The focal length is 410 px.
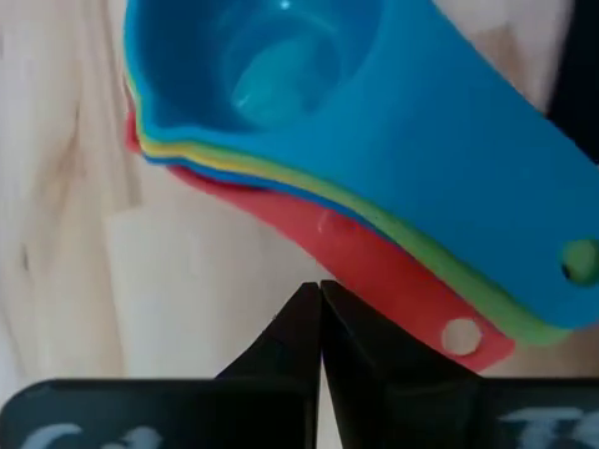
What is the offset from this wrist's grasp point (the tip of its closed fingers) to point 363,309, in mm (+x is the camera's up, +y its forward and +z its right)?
(2, -24, 9)

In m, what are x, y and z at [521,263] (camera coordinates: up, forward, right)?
(-0.008, 0.082, 0.044)

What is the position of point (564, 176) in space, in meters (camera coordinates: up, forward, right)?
(0.009, 0.081, 0.052)

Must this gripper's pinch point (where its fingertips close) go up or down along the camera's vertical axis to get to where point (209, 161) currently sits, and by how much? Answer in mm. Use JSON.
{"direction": "up", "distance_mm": 35}

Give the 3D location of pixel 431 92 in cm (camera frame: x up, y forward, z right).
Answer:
(2.5, 7.9, 2.5)

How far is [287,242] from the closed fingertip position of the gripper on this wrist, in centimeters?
4.6

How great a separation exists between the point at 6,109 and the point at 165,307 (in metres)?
0.127

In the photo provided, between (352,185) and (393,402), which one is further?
(352,185)

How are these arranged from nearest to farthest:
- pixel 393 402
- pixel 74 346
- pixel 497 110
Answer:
pixel 393 402 → pixel 497 110 → pixel 74 346

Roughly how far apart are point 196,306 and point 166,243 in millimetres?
28

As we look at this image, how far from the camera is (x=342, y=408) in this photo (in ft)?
0.267

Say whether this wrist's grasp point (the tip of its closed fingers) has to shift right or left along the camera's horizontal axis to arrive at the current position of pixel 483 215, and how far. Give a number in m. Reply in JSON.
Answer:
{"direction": "right", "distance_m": 0.032}

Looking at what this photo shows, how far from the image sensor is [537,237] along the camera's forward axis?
0.269 feet

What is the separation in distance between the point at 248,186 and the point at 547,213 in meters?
0.064

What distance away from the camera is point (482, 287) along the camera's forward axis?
8.5 centimetres

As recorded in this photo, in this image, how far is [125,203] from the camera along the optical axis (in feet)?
0.553

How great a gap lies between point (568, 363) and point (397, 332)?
9.0 centimetres

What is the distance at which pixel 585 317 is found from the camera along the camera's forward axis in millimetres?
85

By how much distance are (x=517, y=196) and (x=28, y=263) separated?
19.3cm

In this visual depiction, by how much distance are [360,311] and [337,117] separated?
0.131ft

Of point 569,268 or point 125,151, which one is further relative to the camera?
point 125,151

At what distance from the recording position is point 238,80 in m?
0.109

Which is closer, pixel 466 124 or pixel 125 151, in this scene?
pixel 466 124

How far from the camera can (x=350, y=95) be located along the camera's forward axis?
0.081 m

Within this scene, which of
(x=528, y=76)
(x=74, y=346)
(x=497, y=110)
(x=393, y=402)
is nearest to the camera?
(x=393, y=402)

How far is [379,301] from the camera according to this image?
0.098 metres

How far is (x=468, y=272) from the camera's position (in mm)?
85
